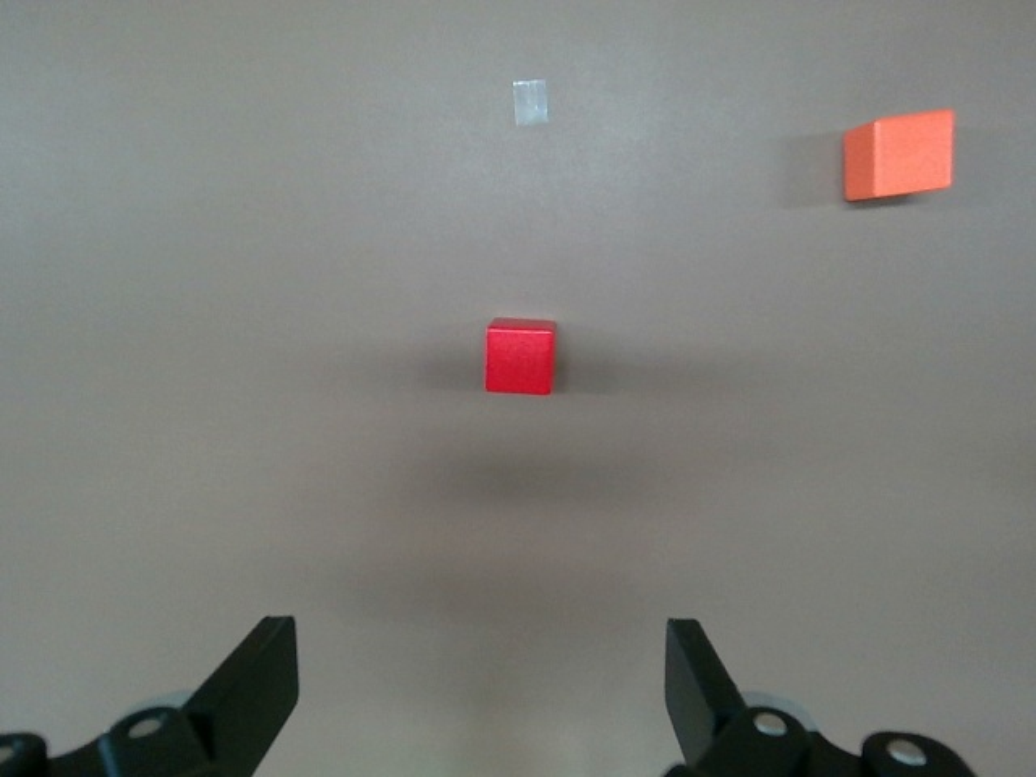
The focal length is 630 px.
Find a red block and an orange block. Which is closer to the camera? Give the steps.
Red block: at (520, 343), depth ~ 45.5 cm
Orange block: at (897, 154), depth ~ 40.9 cm
Compare the depths: 40.9 < 45.5
Answer: orange block
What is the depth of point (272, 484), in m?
0.543
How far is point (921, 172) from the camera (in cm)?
41.2
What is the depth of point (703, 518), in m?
0.526
